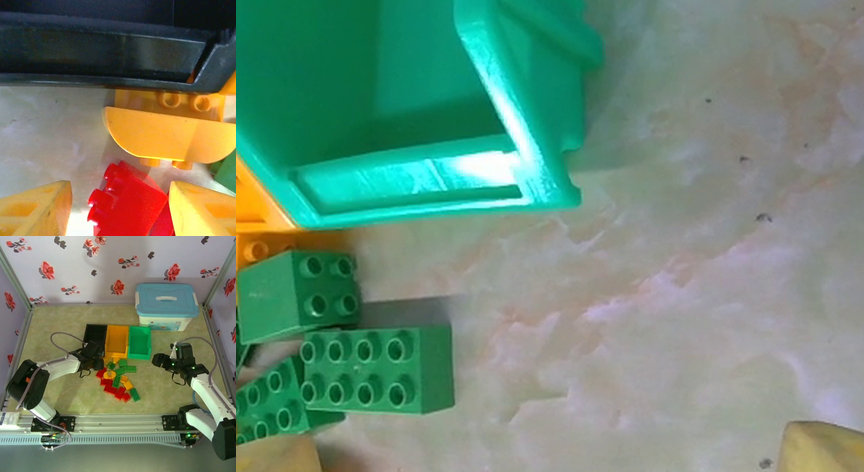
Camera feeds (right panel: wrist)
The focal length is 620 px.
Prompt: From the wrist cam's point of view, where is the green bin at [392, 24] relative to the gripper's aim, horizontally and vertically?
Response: left: 2.6 in, up: 1.4 in

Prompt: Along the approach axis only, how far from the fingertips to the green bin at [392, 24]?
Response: 8.4 in

